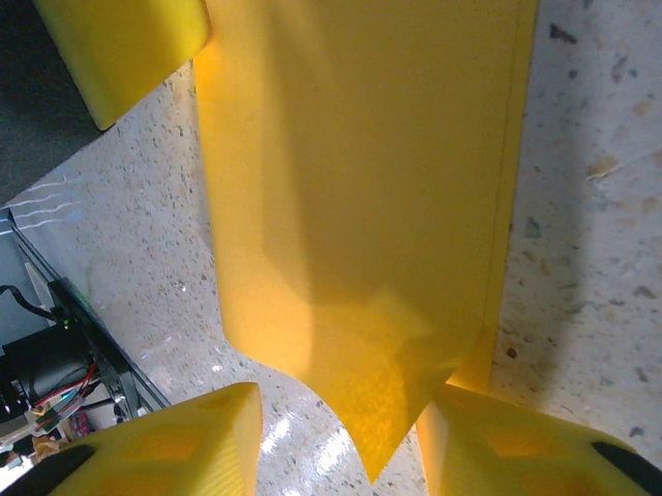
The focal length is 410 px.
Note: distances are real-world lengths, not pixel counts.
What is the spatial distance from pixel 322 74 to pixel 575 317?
0.224ft

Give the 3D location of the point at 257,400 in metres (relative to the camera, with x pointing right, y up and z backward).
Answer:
(-0.016, -0.032, -0.088)

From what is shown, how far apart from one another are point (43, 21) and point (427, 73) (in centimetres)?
7.5

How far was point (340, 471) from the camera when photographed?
0.468 ft

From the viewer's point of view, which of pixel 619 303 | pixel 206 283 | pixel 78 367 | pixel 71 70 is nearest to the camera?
pixel 619 303

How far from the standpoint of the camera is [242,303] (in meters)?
0.144

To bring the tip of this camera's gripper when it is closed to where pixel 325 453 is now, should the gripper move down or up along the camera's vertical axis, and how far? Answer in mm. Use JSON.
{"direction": "down", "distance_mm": 38}

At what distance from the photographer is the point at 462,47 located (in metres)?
0.065

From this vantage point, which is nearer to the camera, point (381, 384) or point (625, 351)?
point (625, 351)

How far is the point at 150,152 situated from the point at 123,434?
0.125 m

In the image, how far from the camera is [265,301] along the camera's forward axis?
0.437ft

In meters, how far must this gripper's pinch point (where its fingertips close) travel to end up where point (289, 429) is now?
0.078

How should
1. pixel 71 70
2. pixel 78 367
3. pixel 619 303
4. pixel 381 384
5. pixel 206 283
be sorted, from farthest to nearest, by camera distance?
pixel 78 367, pixel 206 283, pixel 381 384, pixel 71 70, pixel 619 303

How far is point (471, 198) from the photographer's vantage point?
0.241ft

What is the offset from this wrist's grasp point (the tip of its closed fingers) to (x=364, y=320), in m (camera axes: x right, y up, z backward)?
(0.007, 0.017, -0.011)

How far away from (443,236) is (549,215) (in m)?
0.020

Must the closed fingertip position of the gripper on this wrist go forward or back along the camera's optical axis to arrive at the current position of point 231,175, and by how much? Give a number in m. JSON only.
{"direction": "forward", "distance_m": 0.030}

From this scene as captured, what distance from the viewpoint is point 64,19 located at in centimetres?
8.0

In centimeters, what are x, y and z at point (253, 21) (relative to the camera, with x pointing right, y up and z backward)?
(-1.9, 5.5, -9.5)

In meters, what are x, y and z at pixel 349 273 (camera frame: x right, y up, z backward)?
(0.004, -0.005, -0.102)

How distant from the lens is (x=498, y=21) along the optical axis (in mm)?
60

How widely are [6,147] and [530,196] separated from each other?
109 millimetres

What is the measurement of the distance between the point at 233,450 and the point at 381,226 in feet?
0.174

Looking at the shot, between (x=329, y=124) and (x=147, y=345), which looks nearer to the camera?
(x=329, y=124)

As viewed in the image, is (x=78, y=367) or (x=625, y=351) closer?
(x=625, y=351)

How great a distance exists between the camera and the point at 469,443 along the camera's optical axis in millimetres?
63

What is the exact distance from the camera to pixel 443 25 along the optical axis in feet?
0.217
